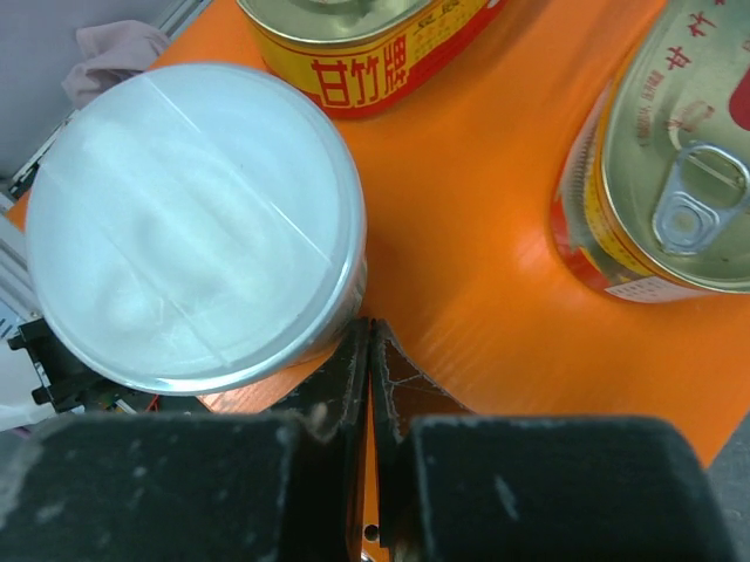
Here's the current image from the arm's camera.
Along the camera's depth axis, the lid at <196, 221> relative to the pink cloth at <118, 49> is closer.
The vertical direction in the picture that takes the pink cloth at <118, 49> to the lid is down.
